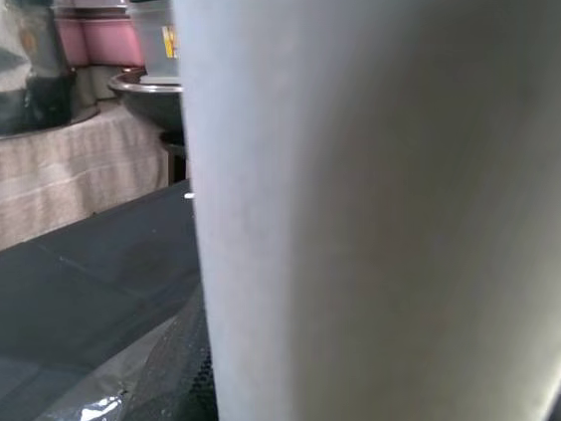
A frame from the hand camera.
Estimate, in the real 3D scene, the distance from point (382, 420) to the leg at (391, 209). The distance separating point (382, 420) and the leg at (391, 209) is roughly 0.035 meters.
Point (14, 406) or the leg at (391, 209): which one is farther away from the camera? Of the two, point (14, 406) and the leg at (391, 209), the farther is point (14, 406).
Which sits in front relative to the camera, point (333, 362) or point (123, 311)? Weighing point (333, 362) against point (123, 311) for camera distance, the nearer is point (333, 362).
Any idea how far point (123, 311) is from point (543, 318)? Point (123, 311) and point (543, 318) are 0.295 meters apart.
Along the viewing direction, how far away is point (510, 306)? From the lens, point (510, 306) is about 0.054 meters away.
